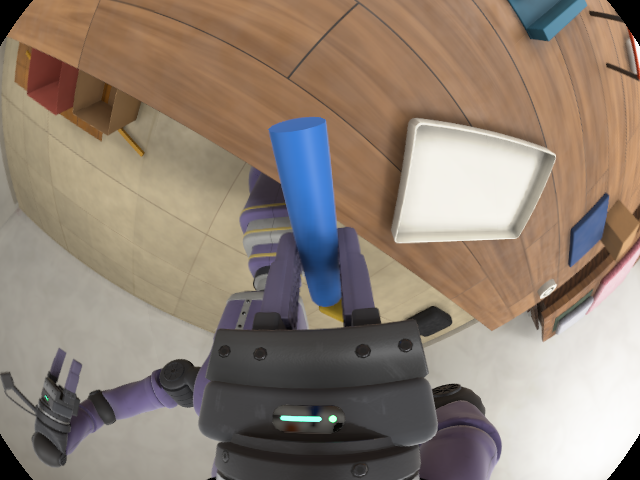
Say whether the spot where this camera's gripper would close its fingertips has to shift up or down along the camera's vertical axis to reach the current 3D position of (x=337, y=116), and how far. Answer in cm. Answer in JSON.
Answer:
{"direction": "up", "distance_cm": 15.5}

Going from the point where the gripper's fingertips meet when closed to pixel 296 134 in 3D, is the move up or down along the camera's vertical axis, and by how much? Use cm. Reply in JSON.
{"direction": "up", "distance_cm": 3.6}

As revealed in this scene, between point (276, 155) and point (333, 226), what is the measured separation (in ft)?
0.139

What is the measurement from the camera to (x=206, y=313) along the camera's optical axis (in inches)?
89.28

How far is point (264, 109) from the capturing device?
9.62 inches

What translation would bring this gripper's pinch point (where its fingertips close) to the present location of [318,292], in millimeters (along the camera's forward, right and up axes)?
(2, 0, -31)

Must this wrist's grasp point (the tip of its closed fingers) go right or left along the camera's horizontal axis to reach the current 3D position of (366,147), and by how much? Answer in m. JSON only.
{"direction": "right", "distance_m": 0.063}

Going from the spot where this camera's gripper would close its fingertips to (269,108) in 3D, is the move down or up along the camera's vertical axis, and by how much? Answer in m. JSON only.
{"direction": "up", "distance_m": 0.164}

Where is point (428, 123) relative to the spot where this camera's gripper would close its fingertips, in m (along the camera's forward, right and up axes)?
(0.094, 0.131, 0.140)

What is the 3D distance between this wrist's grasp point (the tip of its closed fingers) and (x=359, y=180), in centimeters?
21.3

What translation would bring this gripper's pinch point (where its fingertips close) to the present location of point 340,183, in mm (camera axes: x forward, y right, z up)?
(190, 30, 83)

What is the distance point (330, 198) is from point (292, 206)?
0.016 m

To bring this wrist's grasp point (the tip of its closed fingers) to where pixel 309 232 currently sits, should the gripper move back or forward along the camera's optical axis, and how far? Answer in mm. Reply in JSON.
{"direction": "back", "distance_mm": 31}

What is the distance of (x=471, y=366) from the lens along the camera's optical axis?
212.4 centimetres

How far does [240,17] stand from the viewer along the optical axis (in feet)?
0.515

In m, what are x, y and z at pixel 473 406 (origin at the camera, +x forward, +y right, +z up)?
(0.124, 0.132, -0.143)

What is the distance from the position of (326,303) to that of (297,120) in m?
0.107

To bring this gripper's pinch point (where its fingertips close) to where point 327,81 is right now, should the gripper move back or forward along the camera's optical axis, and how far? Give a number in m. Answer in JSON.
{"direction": "forward", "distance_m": 0.091}

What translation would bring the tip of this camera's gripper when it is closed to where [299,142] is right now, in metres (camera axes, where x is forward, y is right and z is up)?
(-0.059, -0.006, 0.034)

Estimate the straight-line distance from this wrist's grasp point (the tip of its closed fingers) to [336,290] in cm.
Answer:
3.3
